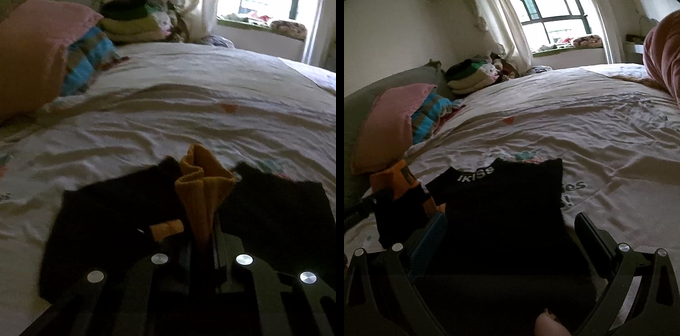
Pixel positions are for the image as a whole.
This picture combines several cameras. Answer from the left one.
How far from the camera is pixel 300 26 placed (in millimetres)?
1837

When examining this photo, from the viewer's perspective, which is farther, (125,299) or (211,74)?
(211,74)

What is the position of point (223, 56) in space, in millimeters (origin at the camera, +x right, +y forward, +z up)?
(311, 1076, 679)

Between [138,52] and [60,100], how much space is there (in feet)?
2.727

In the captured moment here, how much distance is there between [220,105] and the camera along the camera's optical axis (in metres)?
0.497

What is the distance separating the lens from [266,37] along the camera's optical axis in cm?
206.9

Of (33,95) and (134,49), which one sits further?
(134,49)

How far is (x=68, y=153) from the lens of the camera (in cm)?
37.3

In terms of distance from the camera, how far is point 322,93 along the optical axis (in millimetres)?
716

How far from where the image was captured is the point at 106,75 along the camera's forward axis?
30.38 inches

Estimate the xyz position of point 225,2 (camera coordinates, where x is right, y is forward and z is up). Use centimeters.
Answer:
(74.2, 228.9, 252.4)

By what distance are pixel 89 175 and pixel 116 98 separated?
0.261m

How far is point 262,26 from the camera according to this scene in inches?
79.15

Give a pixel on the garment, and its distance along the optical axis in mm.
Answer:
(278, 207), 270 mm

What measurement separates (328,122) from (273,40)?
2.409 metres

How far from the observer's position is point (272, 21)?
1926 mm

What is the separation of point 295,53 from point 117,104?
282.7 cm

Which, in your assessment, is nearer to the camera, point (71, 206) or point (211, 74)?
point (71, 206)

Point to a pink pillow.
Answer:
(20, 57)
